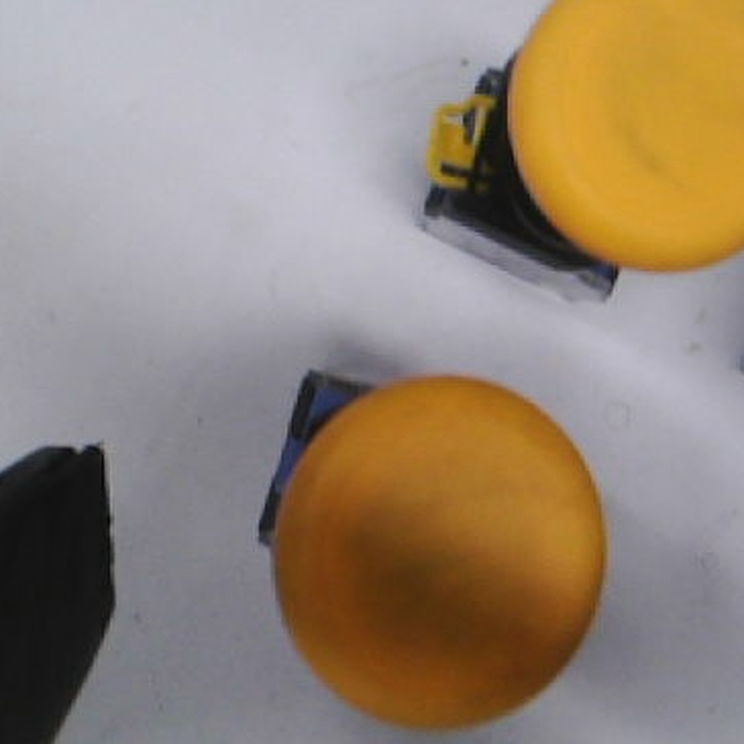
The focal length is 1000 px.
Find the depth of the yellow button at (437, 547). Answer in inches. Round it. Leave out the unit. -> 4
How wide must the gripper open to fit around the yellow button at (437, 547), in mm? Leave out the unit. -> 39
